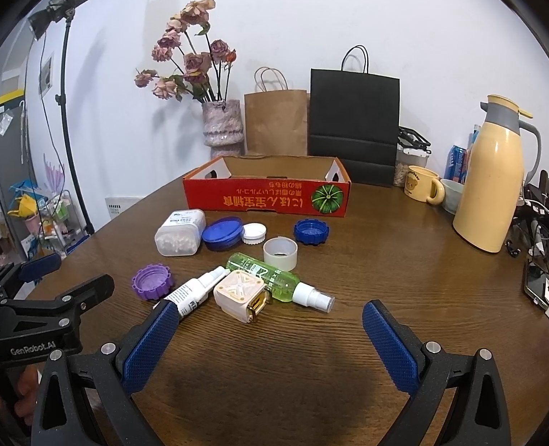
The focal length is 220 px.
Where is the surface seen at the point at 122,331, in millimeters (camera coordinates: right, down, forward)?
(-169, 118, 181)

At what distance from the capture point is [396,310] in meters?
0.207

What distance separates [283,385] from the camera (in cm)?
14.6

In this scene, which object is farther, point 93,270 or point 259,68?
point 259,68

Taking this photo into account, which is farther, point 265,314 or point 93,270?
point 93,270

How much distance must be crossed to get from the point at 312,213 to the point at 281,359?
0.286 meters

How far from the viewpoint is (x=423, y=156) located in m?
0.504

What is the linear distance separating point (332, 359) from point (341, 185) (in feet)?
0.938

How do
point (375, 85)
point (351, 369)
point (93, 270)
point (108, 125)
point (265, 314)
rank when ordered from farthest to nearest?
point (108, 125) → point (375, 85) → point (93, 270) → point (265, 314) → point (351, 369)

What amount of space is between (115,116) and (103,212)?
65.7cm

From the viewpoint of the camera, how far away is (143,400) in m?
0.118

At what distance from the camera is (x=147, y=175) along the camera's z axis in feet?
2.954

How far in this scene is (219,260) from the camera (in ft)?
0.967

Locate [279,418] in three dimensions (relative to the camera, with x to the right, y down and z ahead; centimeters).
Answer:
(0.4, 14.7, 11.9)

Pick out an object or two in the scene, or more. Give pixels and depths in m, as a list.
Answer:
- red box (267, 200): 0.408 m

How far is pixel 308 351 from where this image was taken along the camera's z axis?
174 millimetres

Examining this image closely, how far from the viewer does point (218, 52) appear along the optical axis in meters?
0.433

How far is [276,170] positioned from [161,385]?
55.8cm
